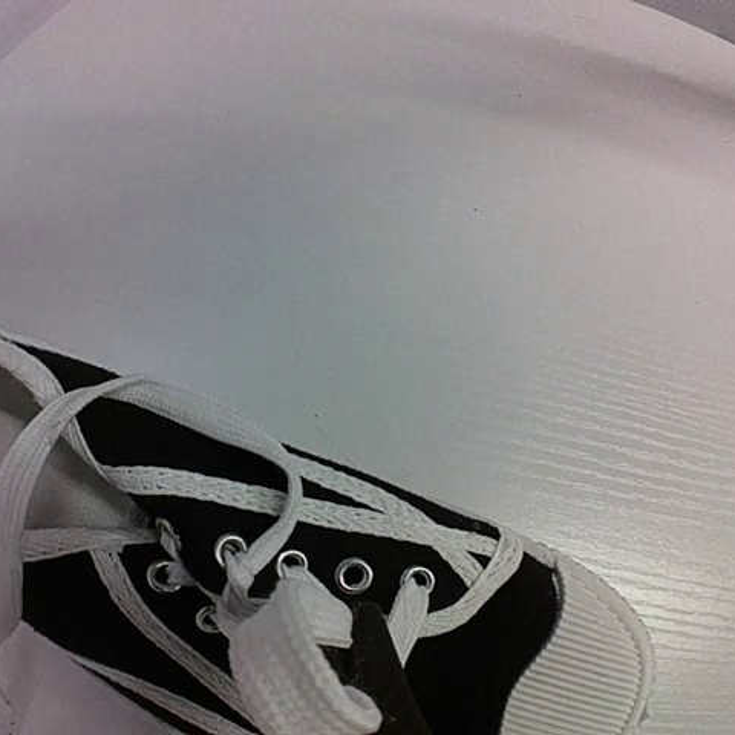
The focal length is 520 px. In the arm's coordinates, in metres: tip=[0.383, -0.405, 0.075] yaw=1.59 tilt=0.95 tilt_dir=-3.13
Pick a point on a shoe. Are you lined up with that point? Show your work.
Shoe: pixel (196, 558)
Where the gripper would land if it went straight down: (346, 627)
Gap right in the picture: about -0.032 m
Gap up in the picture: about 0.014 m
Picture right, in the arm's axes = (cos(yaw), sin(yaw)) = (cos(1.59), sin(1.59)) = (-0.019, 1.000)
Picture up, in the arm's axes = (-sin(yaw), cos(yaw)) = (-1.000, -0.019)
Move = gap right * picture right + gap up * picture up = -0.032 * (-0.019, 1.000) + 0.014 * (-1.000, -0.019) = (-0.013, -0.032) m
Goal = tip + move = (0.383, -0.405) + (-0.013, -0.032) = (0.370, -0.437) m
Length of the move = sqrt((-0.013)^2 + (-0.032)^2) = 0.035 m
Lined up (within 0.02 m)? 0.035 >= 0.02, so no
